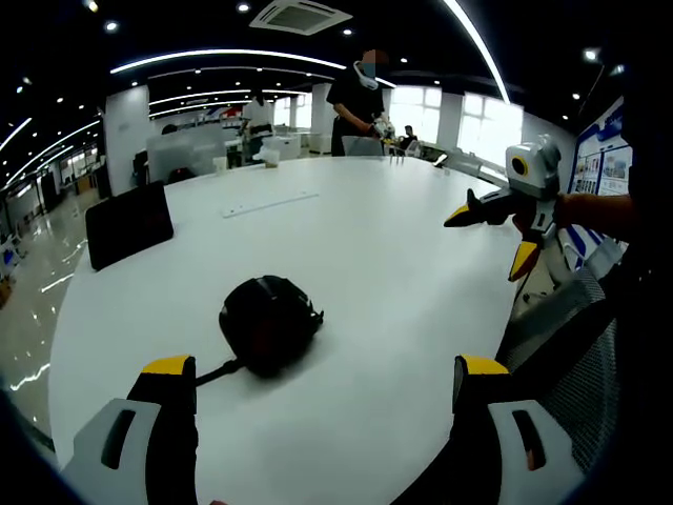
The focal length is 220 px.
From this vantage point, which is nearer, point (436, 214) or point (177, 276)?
point (177, 276)

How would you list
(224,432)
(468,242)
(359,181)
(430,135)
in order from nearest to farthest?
(224,432) < (468,242) < (359,181) < (430,135)

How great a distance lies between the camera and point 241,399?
174 mm

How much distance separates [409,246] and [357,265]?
0.456 feet

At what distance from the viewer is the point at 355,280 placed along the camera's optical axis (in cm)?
33.7

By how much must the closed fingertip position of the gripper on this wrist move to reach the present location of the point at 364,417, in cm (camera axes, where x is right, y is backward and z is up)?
(2.9, -5.4, -9.4)

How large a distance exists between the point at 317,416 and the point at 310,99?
7.19 meters

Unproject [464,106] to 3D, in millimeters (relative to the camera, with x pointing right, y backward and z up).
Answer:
(3047, -3506, 3410)

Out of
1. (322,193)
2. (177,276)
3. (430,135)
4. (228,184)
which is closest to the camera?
(177,276)

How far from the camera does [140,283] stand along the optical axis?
0.932ft

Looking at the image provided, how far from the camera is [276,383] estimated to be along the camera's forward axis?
19.5 cm

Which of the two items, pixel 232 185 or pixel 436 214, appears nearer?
pixel 436 214

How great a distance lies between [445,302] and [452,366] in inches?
4.45

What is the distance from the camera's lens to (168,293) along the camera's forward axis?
0.28 m

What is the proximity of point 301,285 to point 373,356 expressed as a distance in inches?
5.80

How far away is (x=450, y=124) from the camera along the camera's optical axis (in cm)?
390.6

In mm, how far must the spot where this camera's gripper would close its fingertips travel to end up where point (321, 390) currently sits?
109

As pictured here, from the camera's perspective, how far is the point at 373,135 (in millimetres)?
1530

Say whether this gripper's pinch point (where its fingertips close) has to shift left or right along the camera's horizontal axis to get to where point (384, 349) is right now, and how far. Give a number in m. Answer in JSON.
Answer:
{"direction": "right", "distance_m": 0.059}

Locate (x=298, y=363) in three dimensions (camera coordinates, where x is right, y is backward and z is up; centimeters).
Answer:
(-3.5, -21.8, -11.5)

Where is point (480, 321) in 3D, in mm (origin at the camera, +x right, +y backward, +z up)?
(222, -266, -96)

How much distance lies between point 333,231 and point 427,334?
0.29 metres

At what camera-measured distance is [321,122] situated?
214.55 inches

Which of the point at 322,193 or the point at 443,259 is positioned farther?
the point at 322,193

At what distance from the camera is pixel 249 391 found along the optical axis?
183 millimetres

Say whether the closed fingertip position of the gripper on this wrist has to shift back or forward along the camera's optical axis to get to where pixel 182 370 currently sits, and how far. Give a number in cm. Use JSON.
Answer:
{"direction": "back", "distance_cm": 3.9}

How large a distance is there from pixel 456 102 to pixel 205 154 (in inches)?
208.80
